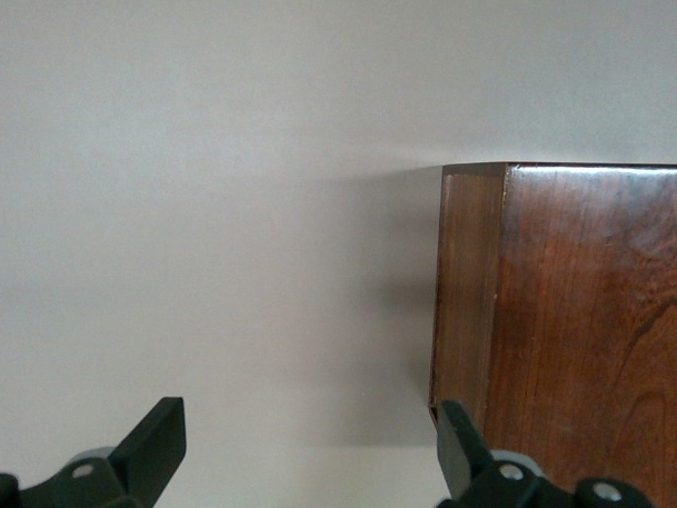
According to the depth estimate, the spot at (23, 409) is 615 mm from the camera.
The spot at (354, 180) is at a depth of 562 mm.
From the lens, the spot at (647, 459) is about 404 mm away.
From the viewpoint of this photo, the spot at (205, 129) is 548 mm away.
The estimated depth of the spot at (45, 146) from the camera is 550 mm.
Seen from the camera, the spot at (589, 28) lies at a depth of 531 mm.
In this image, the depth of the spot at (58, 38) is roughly 527 mm.
